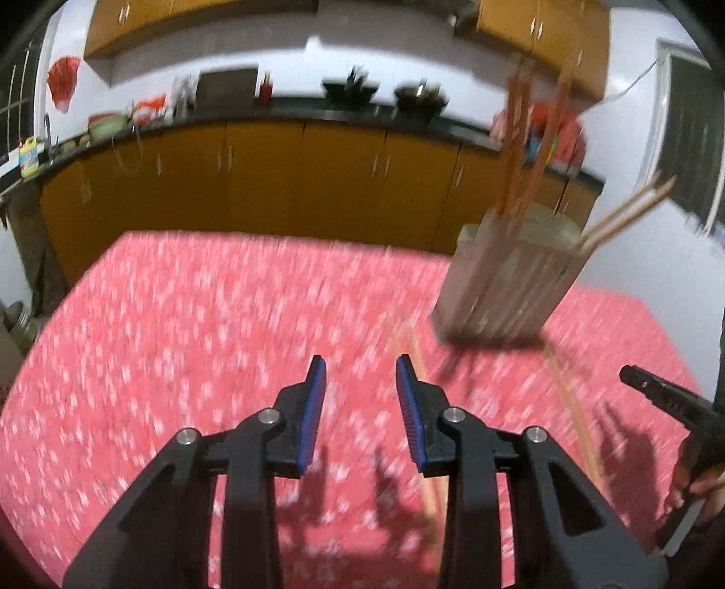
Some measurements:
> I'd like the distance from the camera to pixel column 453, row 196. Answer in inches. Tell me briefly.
Roughly 52.2 in from the viewpoint.
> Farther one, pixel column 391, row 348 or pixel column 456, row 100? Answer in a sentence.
That would be pixel column 456, row 100.
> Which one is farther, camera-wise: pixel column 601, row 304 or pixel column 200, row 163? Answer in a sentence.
Pixel column 200, row 163 is the farther one.
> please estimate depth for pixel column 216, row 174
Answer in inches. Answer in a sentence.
It's about 44.6 in away.
